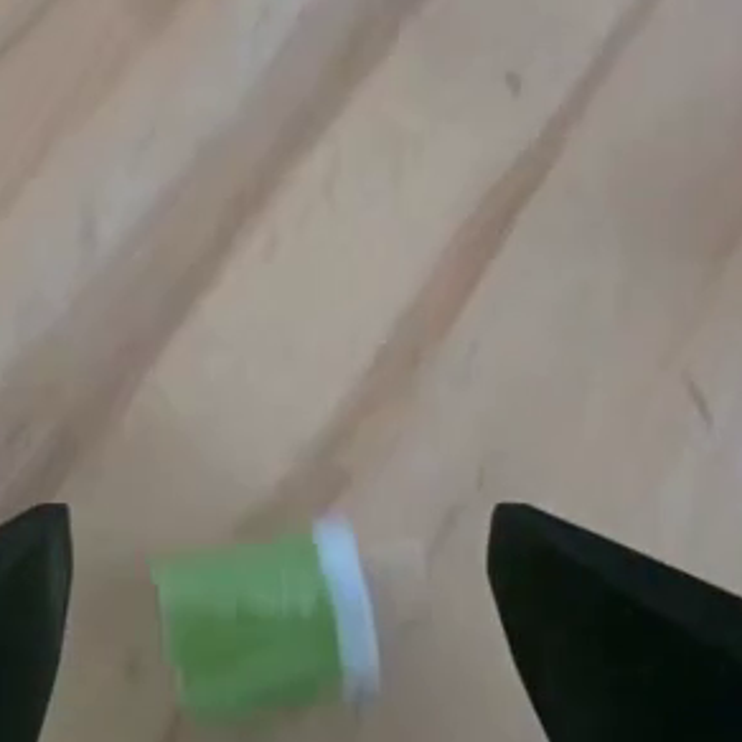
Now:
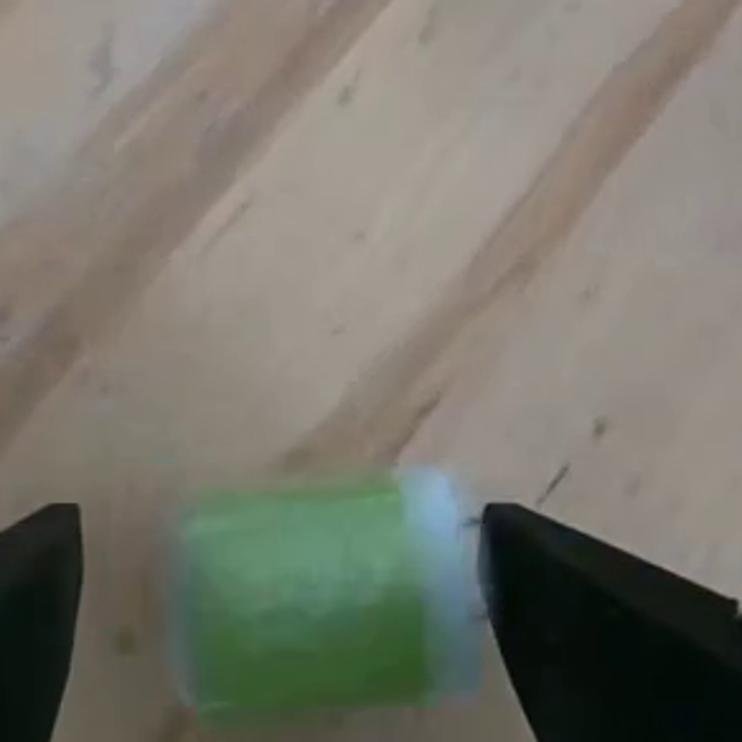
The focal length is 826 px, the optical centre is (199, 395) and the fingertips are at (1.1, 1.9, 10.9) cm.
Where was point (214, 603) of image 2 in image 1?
[190, 628]
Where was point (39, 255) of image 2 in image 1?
[48, 382]
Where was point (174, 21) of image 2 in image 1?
[138, 201]
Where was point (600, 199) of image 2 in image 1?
[469, 306]
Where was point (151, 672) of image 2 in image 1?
[153, 692]
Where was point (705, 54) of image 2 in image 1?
[539, 189]
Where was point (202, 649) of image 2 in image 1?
[182, 666]
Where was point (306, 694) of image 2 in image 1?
[262, 695]
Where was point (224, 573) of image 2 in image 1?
[198, 611]
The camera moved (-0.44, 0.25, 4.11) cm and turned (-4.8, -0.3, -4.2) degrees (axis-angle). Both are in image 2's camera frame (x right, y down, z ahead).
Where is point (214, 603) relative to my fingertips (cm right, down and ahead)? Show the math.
Match in image 1: (190, 628)
Lens distortion: small
With the camera's turn undone = (190, 628) rotated by (4.8, 0.3, 4.2) degrees = (180, 554)
Disparity in y = 554 − 603 = -49 px
Pixels from centre = 554 − 395 = 159 px
Depth = (focal length × move down − pixels from centre × move ahead) / disparity = (826 × 0.25 − 159 × 4.11) / (-49) = (206.5 − 653.49) / (-49) = -446.99 / (-49) = 9.1 cm
Right of the camera = (x − centre x) × depth / focal length = (214 − 199) × 9.1 / 826 = 0.2 cm
Down from the camera = (y − centre y) × depth / focal length = (603 − 395) × 9.1 / 826 = 2.3 cm
From the fingertips = (right, down, depth) − fingertips = (0.2, 2.3, 9.1) − (1.1, 1.9, 10.9) = (-0.9, 0.4, -1.8) cm
Between the fingers? yes
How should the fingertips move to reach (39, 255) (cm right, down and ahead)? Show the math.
Match in image 1: (48, 382)
Lens distortion: small
With the camera's turn undone = (48, 382) rotated by (4.8, 0.3, 4.2) degrees = (56, 302)
Disparity in y = 302 − 255 = 47 px
Pixels from centre = 302 − 395 = -93 px
Depth = (focal length × move down − pixels from centre × move ahead) / disparity = (826 × 0.25 − (-93) × 4.11) / 47 = (206.5 − (-382.23)) / 47 = 588.73 / 47 = 12.5 cm
Right of the camera = (x − centre x) × depth / focal length = (39 − 199) × 12.5 / 826 = -2.4 cm
Down from the camera = (y − centre y) × depth / focal length = (255 − 395) × 12.5 / 826 = -2.1 cm
From the fingertips = (right, down, depth) − fingertips = (-2.4, -2.1, 12.5) − (1.1, 1.9, 10.9) = (-3.5, -4.0, 1.6) cm
Between the fingers? no
